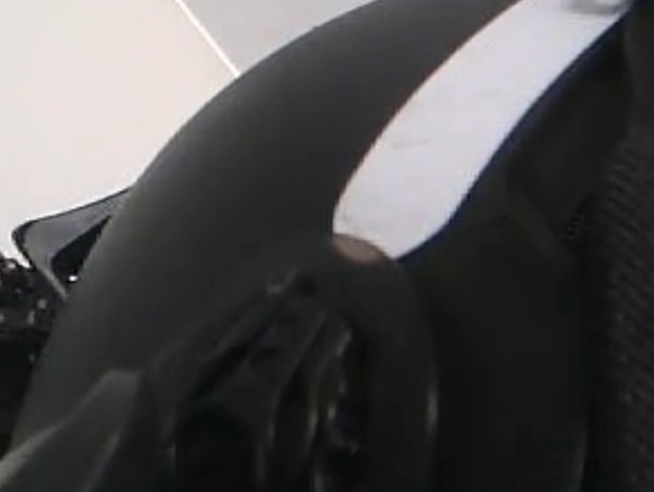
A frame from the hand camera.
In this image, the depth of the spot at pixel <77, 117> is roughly 77 cm.
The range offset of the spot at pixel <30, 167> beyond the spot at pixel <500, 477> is 67 cm.
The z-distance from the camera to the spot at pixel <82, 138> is 77 cm.
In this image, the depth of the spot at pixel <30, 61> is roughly 77 cm.
